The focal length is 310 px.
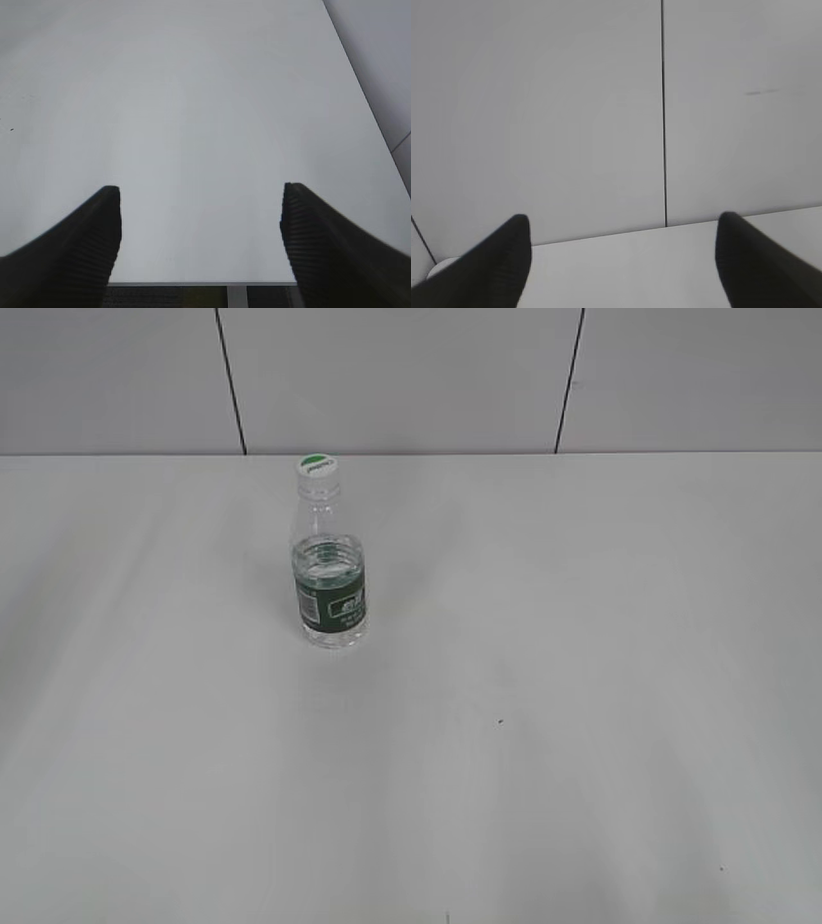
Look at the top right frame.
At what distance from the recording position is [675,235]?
50.9 centimetres

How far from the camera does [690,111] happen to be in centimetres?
46.4

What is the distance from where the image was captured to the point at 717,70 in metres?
0.434

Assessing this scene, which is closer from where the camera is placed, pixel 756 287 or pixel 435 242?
pixel 756 287

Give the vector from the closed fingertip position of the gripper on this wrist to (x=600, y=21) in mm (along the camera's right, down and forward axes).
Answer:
(-24, -180, 259)

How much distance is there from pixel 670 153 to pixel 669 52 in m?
0.158

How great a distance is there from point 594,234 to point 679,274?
6.71 inches

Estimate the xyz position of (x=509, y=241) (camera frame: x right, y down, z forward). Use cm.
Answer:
(-3.3, 3.0, 9.8)

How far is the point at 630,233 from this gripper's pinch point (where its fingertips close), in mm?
414

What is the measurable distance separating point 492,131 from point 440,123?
0.205 ft

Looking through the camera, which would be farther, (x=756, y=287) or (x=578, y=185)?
(x=578, y=185)

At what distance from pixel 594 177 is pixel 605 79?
16.1 centimetres

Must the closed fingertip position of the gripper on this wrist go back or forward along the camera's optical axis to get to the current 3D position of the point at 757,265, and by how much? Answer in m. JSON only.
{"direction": "back", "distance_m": 0.033}

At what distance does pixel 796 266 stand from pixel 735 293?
2.7cm

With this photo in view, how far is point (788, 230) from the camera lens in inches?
19.88

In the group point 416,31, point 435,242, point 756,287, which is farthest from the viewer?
point 435,242

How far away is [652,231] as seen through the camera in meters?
0.518

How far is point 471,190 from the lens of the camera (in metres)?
0.470

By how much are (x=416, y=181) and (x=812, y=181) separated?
2.080 feet

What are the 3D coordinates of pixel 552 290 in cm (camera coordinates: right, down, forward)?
(-9.1, 20.2, 44.1)

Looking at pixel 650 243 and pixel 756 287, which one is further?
pixel 650 243

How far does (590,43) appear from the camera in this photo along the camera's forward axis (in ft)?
1.283

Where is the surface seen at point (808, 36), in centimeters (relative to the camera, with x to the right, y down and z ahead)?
(25.5, -14.7, 42.8)

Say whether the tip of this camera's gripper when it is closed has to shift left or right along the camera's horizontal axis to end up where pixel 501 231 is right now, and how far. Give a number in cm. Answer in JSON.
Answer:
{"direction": "left", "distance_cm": 3.9}

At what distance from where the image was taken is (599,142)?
0.467 meters

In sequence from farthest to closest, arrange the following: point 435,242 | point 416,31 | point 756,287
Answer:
point 435,242, point 416,31, point 756,287

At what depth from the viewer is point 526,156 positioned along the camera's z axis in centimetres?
46.0
